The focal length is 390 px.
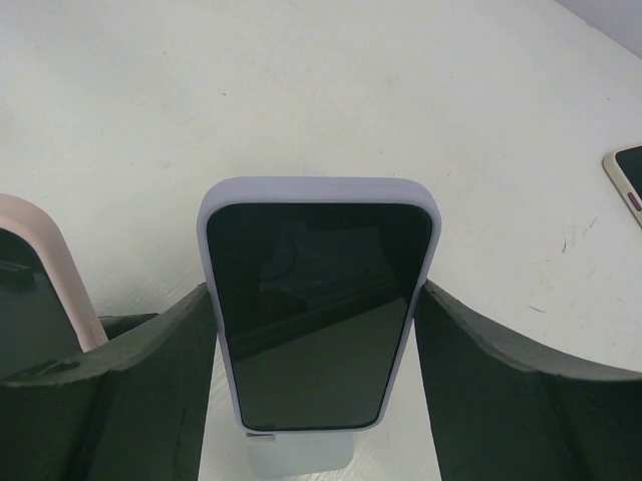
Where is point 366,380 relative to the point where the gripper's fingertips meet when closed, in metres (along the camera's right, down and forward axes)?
(0.021, 0.041, 0.022)

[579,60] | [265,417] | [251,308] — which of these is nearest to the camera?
[251,308]

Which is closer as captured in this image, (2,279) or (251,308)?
(2,279)

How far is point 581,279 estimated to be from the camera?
32.6cm

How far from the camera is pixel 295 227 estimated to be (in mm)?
118

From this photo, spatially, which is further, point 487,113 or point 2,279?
point 487,113

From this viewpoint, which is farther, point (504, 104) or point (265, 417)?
point (504, 104)

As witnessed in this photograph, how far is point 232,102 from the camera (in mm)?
342

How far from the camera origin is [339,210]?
11.6 centimetres

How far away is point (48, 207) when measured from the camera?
284mm

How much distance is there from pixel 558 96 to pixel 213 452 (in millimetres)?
453

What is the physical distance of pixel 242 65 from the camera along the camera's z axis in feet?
1.179

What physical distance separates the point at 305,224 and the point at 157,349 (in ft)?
0.174

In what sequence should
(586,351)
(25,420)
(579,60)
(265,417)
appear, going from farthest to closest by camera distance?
(579,60)
(586,351)
(265,417)
(25,420)

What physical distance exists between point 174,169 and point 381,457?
259 mm

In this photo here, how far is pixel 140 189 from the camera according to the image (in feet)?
0.983

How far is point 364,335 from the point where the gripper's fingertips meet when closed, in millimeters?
25

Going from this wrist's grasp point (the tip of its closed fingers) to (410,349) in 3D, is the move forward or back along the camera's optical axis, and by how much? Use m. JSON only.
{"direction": "forward", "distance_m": 0.133}

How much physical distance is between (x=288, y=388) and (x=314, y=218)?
3.57 inches

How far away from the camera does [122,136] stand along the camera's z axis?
0.314m

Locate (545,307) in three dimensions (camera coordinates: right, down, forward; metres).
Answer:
(0.178, 0.049, 0.311)

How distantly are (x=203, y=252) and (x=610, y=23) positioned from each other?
551 millimetres

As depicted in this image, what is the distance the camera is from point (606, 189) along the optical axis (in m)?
0.366

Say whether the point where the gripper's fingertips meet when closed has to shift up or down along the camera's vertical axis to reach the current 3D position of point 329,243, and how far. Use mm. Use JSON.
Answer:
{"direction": "up", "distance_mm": 18}

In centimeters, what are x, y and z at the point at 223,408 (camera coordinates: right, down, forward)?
(-6.4, 10.5, 25.1)

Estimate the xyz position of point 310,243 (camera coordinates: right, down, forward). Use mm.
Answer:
(-4, -1, 123)

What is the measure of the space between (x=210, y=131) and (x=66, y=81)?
0.421ft
